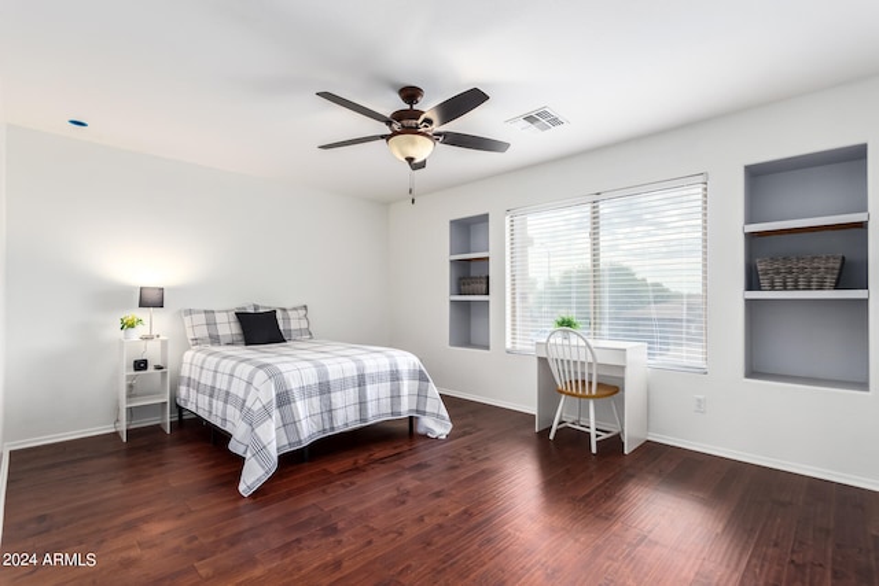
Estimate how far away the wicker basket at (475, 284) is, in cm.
510.9
